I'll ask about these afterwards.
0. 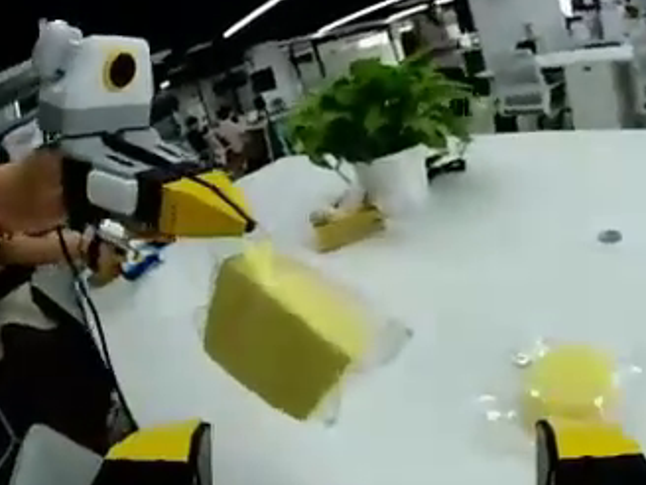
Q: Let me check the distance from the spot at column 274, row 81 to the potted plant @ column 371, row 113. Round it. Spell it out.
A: Two hundred sixteen inches.
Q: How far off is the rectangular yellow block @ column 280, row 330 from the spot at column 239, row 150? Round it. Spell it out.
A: Two hundred twenty-four inches.
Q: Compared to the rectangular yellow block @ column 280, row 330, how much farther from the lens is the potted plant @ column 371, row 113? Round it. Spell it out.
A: Twenty inches.
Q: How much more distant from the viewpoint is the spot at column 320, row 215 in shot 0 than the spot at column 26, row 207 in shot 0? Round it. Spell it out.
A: Twenty-two inches.
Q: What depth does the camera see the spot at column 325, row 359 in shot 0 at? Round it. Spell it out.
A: Eight inches.
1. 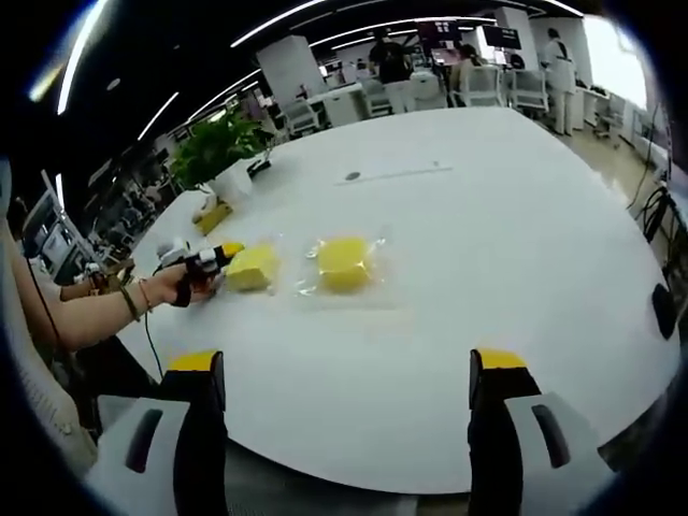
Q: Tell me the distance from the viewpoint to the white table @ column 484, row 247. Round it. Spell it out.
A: Twelve inches.
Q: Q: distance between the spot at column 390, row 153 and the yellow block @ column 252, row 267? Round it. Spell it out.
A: Nineteen inches.
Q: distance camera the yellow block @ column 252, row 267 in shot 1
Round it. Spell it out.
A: Fifteen inches.
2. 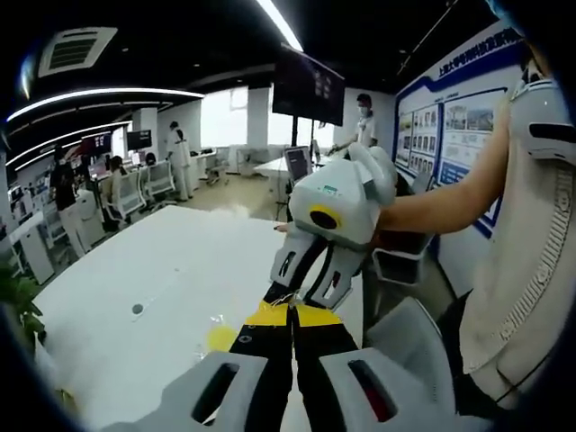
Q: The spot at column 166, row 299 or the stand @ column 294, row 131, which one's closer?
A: The spot at column 166, row 299.
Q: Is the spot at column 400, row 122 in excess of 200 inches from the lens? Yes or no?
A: No.
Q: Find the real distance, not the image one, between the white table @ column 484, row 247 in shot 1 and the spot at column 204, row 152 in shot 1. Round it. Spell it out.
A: Thirty inches.
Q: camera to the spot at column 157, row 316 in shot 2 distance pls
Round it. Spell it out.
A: Fifteen inches.
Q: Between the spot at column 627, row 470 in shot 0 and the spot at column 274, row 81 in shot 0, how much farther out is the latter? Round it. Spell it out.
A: Two hundred twenty-three inches.
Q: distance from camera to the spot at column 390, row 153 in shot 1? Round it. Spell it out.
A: Twenty-four inches.
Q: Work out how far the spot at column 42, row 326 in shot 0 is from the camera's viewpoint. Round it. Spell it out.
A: Thirty-eight inches.
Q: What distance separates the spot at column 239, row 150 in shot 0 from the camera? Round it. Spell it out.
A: Two hundred twenty-one inches.
